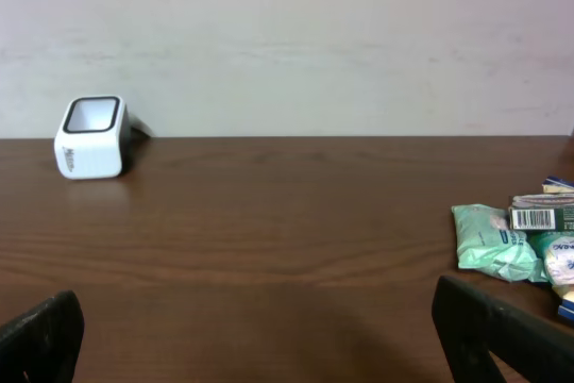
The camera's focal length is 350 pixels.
To line up with the pale green packet at pixel 496,253, the gripper must shift right.
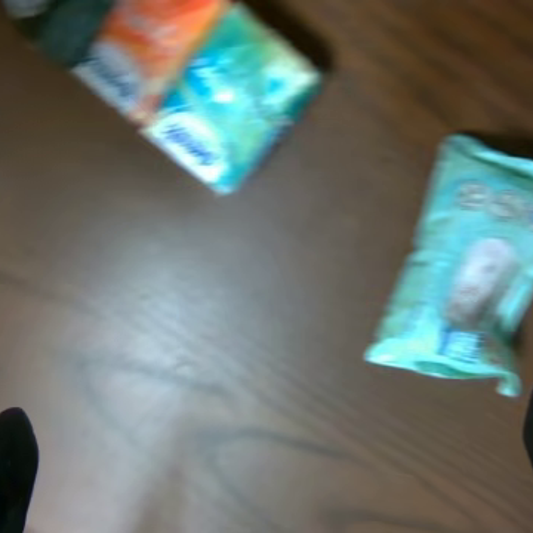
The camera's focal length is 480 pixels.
To line up with the mint-green packet at pixel 515,215, the gripper must shift right.
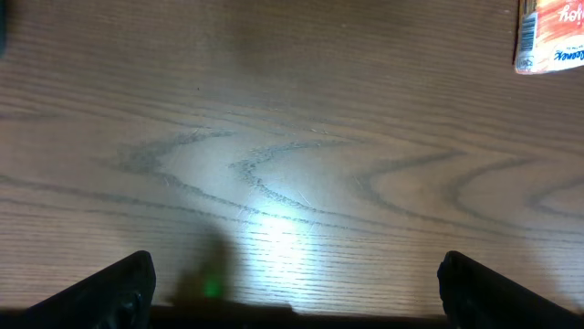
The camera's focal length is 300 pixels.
To line up with the orange packet, the gripper must shift right.
